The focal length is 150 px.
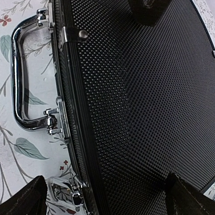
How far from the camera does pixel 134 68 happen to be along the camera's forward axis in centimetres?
9.8

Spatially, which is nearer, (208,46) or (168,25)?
(168,25)

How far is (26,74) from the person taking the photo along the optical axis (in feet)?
0.41

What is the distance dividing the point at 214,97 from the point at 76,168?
158 millimetres

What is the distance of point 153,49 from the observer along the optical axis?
4.29 inches

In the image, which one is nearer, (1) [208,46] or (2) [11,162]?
(2) [11,162]

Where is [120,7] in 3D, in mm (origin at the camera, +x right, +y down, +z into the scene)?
(11, -79, 103)

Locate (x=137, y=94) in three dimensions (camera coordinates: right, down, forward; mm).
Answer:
(19, -8, 94)

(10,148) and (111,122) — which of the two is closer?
(111,122)

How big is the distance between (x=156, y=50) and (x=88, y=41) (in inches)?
2.20

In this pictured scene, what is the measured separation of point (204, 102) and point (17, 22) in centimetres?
21.0

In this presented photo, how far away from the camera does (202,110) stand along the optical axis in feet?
0.42

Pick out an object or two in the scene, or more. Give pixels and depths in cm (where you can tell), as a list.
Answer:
- silver handle (21, 76): 11.4 cm
- latch (67, 192)

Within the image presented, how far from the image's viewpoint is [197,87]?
0.419 feet

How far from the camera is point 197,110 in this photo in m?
0.12

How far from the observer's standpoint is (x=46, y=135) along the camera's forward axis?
0.12 meters

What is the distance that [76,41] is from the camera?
8.2cm

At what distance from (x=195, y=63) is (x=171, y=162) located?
102mm
